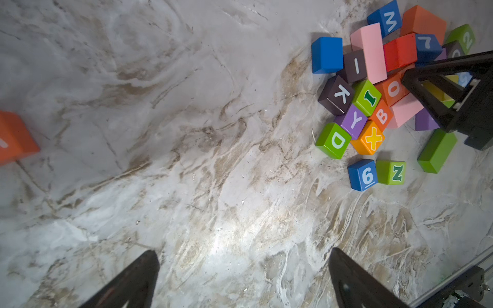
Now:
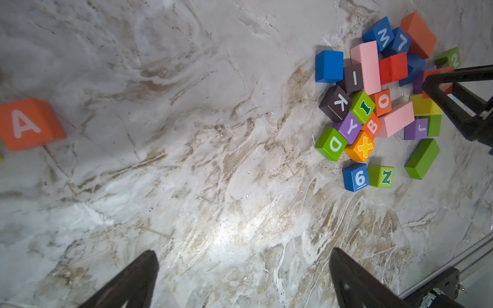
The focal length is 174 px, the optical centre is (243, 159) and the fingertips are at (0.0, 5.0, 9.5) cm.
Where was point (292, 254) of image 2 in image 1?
[295, 261]
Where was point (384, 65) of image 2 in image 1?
[390, 49]
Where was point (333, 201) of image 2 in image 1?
[339, 202]
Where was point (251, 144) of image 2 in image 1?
[244, 146]
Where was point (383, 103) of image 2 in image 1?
[393, 91]
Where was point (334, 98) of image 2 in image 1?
[334, 90]
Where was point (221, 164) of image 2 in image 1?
[212, 169]
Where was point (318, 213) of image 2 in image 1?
[323, 216]
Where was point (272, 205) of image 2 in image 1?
[271, 210]
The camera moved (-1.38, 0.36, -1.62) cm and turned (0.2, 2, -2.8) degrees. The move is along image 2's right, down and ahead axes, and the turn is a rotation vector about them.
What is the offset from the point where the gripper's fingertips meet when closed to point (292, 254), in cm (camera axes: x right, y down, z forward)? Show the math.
Same point in image 1: (295, 261)
Lens distortion: small
With the camera's turn undone = (295, 261) rotated by (-0.2, -2, 2.8) degrees = (284, 263)
Disparity in y = 263 - 254 = 9 px, too small to triangulate
Depth by eye ≈ 23.4 cm
Right of the camera ≈ 6.5 cm
Down from the camera ≈ 11.9 cm
Offset = (right, down, depth) - fingertips = (6.5, 11.9, 23.4) - (0.0, 5.0, 9.5) = (6.5, 6.9, 13.9) cm
If I closed now, would that point be between the fingertips? no
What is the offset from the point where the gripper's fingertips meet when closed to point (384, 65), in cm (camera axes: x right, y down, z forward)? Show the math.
Same point in image 1: (390, 49)
Lens distortion: small
With the camera's turn undone = (390, 49) rotated by (-0.2, -2, 2.8) degrees = (385, 60)
Disparity in y = 60 - 65 = -5 px, too small to triangulate
Depth by eye ≈ 21.8 cm
Right of the camera ≈ 17.7 cm
Down from the camera ≈ -11.2 cm
Offset = (right, down, depth) - fingertips = (17.7, -11.2, 21.8) - (0.0, 5.0, 9.5) = (17.7, -16.2, 12.3) cm
If I closed now, would that point be between the fingertips? no
